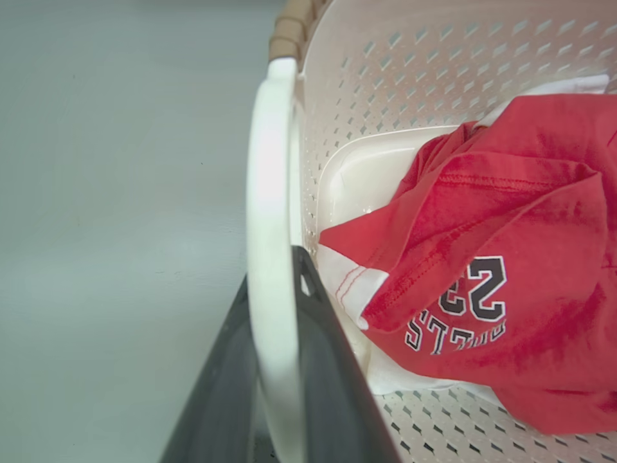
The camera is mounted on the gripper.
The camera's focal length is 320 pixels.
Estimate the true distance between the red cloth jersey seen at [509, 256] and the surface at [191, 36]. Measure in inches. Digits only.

15.1

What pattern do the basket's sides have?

The basket's sides are perforated with rows of small holes.

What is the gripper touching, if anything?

The dark gripper fingers appear to be at the white rim or handle of the basket, perhaps gripping it.

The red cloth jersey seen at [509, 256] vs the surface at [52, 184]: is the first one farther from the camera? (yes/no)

no

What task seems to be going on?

The robot seems to be handling laundry, either moving the basket or putting clothing in or taking it out.

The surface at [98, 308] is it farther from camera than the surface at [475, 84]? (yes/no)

yes

